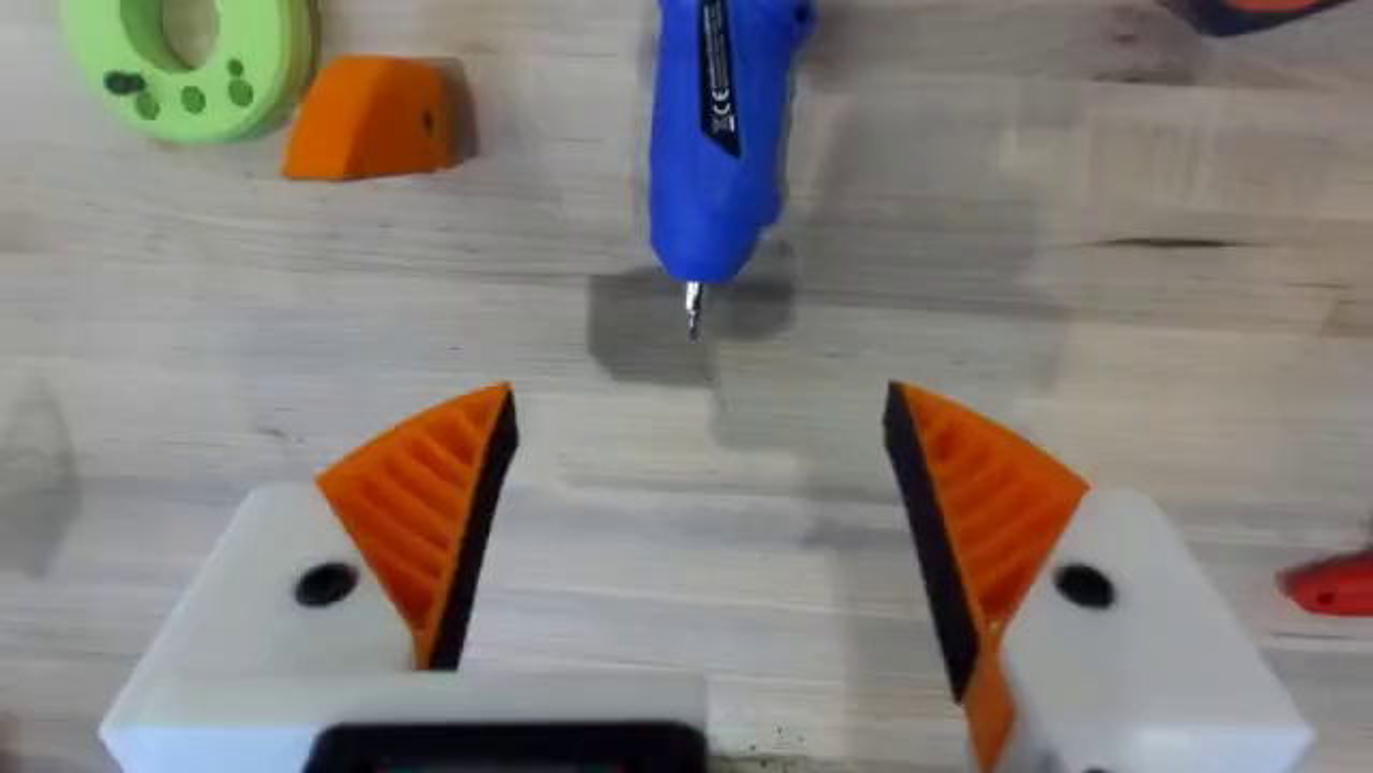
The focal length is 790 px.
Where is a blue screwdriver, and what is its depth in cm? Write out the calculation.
Pixel: (732, 41)
Endpoints: (651, 163), (780, 171)
Size in the image = sqrt((780 - 651)^2 + (171 - 163)^2) = 129 px
Real size ≈ 4.5 cm
Depth = focal length * real size / size in the image = 790 * 4.5 / 129 = 27.6 cm
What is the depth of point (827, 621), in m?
0.369
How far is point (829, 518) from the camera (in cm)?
35.3
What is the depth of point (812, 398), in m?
0.337
